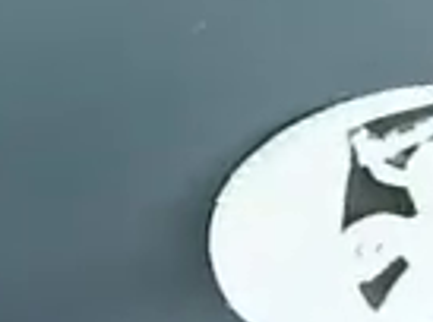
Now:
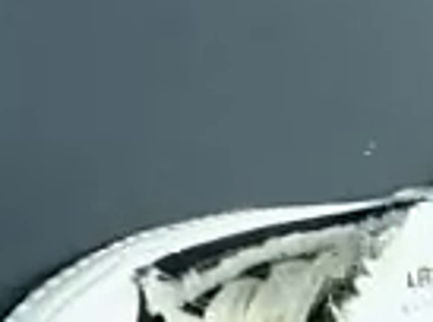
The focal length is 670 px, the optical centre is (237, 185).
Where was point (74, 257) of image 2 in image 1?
[291, 120]
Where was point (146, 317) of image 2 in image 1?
[356, 168]
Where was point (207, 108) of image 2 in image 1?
out of view
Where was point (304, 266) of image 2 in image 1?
out of view
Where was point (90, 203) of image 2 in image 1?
[301, 80]
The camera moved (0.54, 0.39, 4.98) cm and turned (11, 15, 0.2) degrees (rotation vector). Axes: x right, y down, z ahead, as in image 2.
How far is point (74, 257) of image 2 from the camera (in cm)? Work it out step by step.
Match in image 1: (291, 120)
Lens distortion: too large to triangulate
Depth ≈ 23.9 cm
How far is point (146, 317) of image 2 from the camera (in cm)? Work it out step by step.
Match in image 1: (356, 168)
Lens distortion: small
With the camera's turn undone = (356, 168) rotated by (-11, -15, -0.2) degrees = (179, 298)
Shift in x = 179 - 146 = 33 px
Pixels from centre = 179 - 237 = -58 px
Depth = (focal length · move right - pixels from centre · move ahead) / shift = (670 · 0.54 - (-58) · 4.98) / 33 = (361.8 - (-288.84)) / 33 = 650.64 / 33 = 19.7 cm
